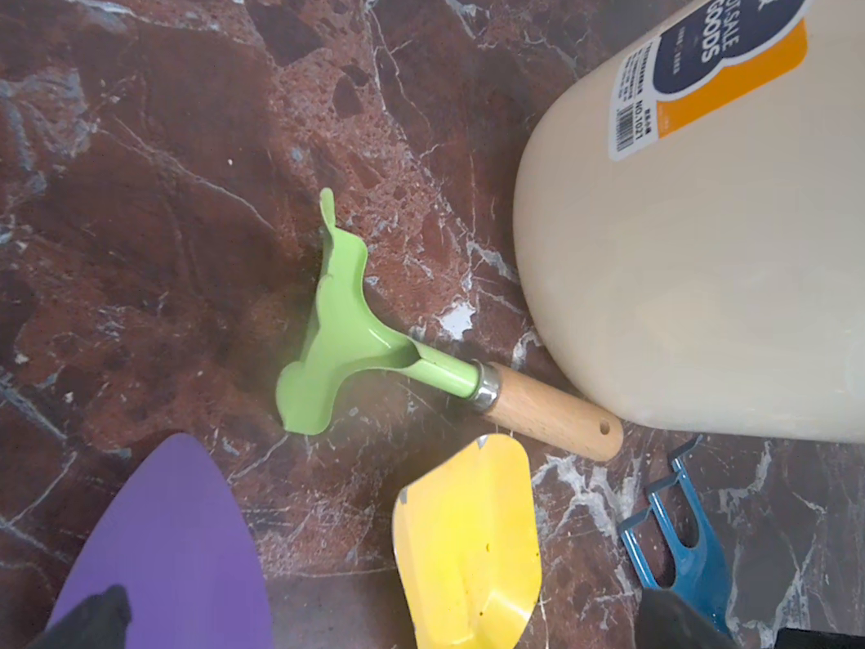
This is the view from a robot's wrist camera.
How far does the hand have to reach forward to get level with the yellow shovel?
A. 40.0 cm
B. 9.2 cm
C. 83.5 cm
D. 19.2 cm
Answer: B
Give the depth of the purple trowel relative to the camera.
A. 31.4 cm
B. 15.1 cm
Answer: B
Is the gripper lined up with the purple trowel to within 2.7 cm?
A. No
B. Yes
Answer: A
